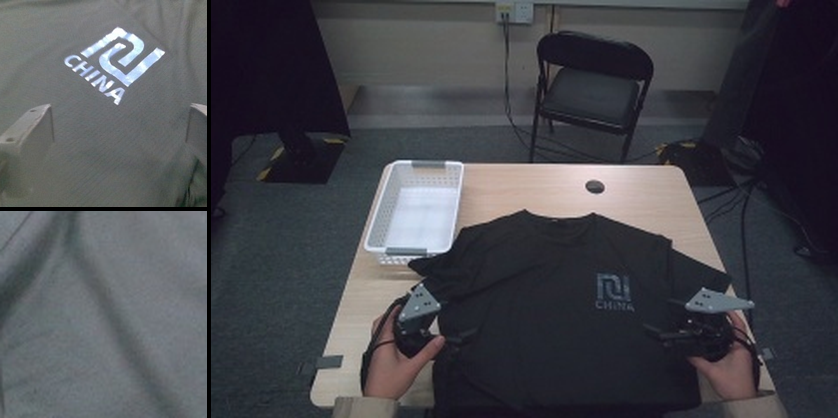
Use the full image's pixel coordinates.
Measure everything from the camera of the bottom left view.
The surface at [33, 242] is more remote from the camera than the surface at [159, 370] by 3.3cm.
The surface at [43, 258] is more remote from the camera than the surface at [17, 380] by 3.4cm.
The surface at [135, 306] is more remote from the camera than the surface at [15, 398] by 2.6cm.
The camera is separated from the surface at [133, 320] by 17.8cm.
